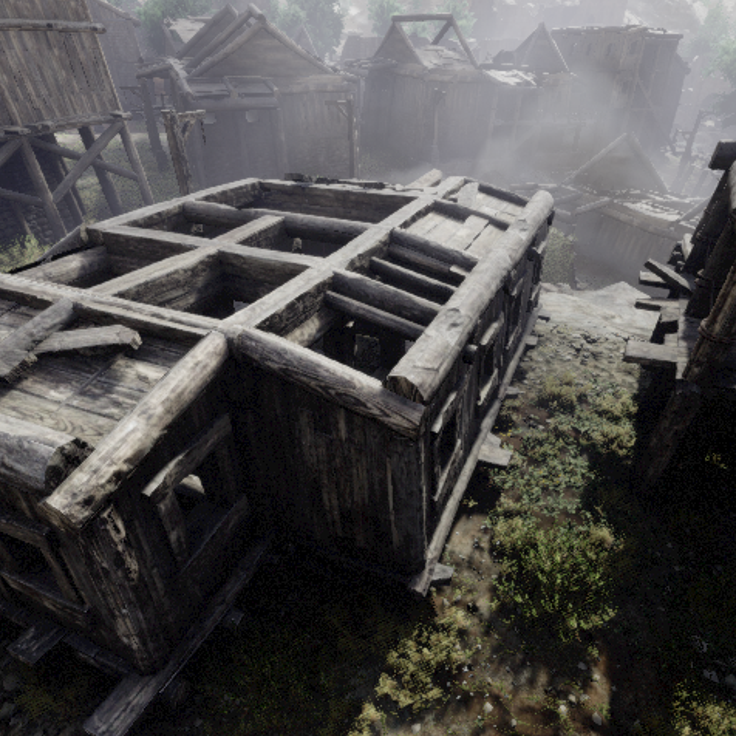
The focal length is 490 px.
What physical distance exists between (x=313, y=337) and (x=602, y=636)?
5.68 metres

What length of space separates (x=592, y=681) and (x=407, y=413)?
13.7 ft

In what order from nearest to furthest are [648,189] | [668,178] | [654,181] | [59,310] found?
[59,310], [654,181], [648,189], [668,178]

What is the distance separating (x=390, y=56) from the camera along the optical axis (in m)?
42.5

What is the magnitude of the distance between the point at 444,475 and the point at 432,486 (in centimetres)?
45

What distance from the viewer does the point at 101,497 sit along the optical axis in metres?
4.44

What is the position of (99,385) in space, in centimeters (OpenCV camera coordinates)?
(-288, 23, 557)

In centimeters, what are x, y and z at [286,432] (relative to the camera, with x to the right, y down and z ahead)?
(-100, 83, 622)

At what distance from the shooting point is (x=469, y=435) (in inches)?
322

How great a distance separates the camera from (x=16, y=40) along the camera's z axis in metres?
18.4

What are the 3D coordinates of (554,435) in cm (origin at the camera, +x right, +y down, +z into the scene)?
(382, 140, 977)

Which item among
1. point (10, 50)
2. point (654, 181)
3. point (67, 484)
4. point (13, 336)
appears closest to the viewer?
point (67, 484)

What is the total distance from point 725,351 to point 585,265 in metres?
25.1

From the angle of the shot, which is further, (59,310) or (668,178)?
(668,178)

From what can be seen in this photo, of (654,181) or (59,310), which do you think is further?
(654,181)

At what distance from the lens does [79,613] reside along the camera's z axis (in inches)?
206

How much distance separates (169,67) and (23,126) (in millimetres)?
21277

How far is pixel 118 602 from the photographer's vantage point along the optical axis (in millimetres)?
4903

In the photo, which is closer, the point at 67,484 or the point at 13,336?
the point at 67,484

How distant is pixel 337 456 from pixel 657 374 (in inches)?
279

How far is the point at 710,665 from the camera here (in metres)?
5.72

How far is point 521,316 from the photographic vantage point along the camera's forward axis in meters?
11.2

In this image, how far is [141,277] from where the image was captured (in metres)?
7.28
